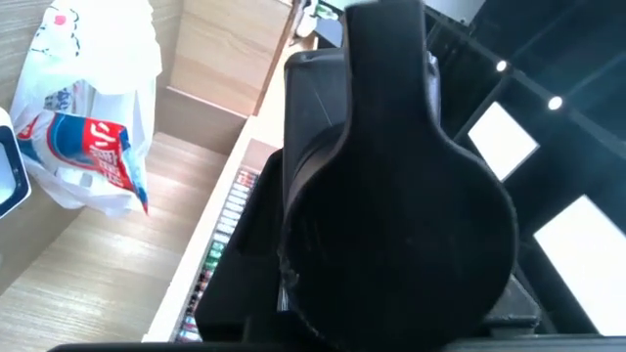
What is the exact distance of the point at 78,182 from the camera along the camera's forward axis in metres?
0.445

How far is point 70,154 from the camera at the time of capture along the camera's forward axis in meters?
0.407

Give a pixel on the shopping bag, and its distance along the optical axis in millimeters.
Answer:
(88,127), 396 millimeters

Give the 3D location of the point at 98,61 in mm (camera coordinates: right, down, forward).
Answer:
(-263, -139, 389)

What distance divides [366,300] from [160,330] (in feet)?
1.273

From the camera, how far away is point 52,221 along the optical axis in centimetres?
53.0

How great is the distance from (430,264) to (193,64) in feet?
2.931

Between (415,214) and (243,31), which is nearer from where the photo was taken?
(415,214)

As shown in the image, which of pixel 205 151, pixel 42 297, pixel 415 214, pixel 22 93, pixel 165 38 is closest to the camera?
pixel 415 214

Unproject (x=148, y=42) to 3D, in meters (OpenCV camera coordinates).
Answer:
(-0.226, -0.181, 0.436)

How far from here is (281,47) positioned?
798 millimetres

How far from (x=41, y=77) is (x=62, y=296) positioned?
0.332 metres

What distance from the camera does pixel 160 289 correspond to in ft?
1.845

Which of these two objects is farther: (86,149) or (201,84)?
(201,84)

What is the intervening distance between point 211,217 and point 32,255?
28.7cm

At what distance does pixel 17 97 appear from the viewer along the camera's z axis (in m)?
0.365

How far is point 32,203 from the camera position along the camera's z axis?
0.479 m

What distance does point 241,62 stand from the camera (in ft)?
2.697
